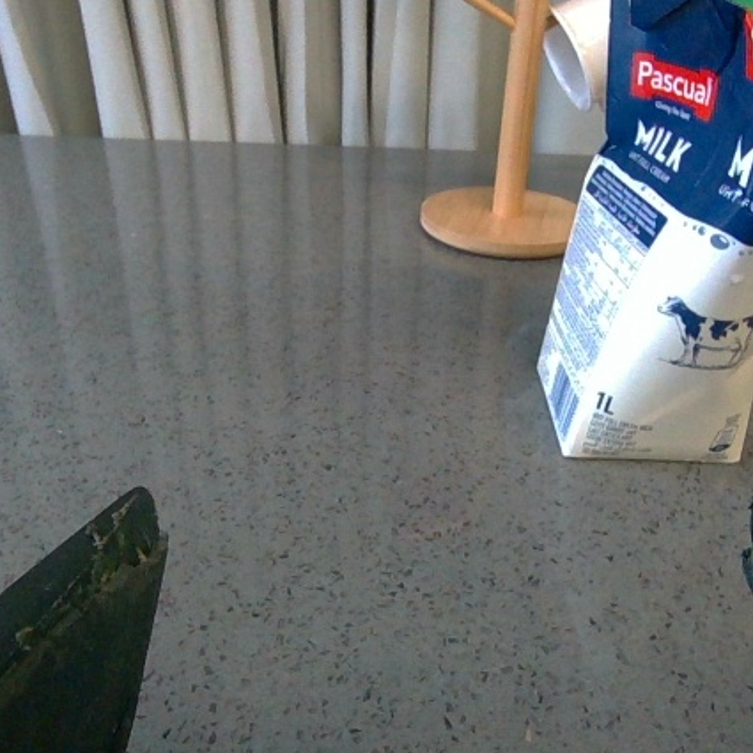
With the gripper as reference, the milk at <681, 215> sits to the right.
From where the picture was taken, the milk at <681, 215> is about 0.238 m away.
